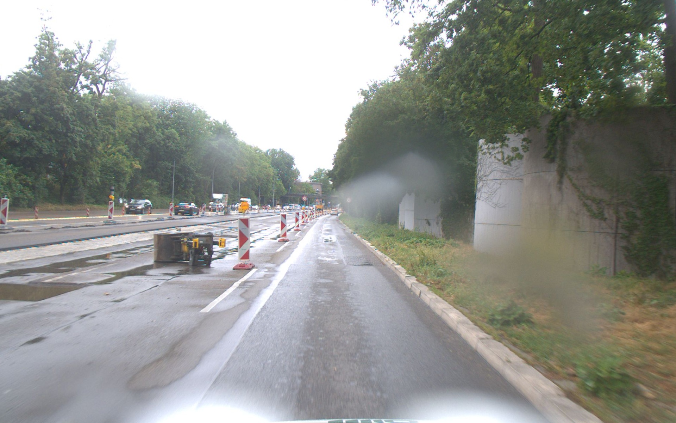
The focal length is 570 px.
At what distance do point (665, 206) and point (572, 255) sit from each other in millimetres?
2433

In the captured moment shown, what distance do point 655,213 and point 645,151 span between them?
1456mm

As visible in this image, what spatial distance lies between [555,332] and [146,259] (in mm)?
11997

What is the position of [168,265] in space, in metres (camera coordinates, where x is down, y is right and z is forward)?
(1.43, -4.61, 14.95)

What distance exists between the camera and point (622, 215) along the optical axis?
1413 centimetres

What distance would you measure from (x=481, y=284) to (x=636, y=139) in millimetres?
6626

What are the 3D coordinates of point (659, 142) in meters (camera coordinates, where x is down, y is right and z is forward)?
(-1.53, 7.71, 13.85)

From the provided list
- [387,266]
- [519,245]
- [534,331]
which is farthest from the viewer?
[519,245]

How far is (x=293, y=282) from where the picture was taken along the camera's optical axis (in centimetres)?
1202

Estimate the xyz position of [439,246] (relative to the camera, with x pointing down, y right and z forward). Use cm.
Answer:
(138, 366, 2156)

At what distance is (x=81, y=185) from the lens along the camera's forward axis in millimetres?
54298

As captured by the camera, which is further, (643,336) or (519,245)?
(519,245)

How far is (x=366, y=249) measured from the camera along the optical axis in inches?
874

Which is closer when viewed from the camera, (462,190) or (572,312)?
(572,312)

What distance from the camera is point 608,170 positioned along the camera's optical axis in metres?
14.3

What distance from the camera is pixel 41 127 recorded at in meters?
44.3

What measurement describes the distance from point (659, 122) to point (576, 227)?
10.2ft

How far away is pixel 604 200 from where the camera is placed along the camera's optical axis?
1434cm

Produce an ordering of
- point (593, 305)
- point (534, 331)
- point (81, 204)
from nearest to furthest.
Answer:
point (534, 331) < point (593, 305) < point (81, 204)

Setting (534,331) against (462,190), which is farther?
(462,190)

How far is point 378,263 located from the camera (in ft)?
54.4

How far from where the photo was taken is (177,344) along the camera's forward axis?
6389 mm

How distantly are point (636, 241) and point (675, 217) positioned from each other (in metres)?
1.00
